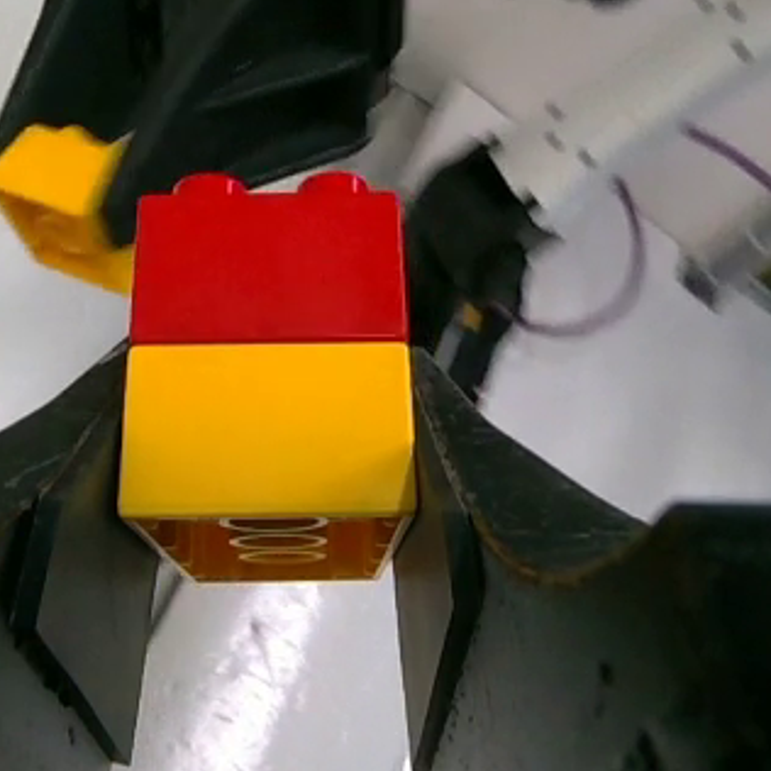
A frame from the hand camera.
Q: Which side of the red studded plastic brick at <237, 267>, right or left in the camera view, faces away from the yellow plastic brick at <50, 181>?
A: right
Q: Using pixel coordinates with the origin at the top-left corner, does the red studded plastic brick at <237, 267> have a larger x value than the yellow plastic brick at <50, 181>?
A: yes
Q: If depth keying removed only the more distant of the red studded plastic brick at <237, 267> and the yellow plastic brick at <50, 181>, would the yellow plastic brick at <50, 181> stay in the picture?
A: no
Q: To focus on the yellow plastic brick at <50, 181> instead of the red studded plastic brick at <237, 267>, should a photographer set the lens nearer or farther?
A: farther
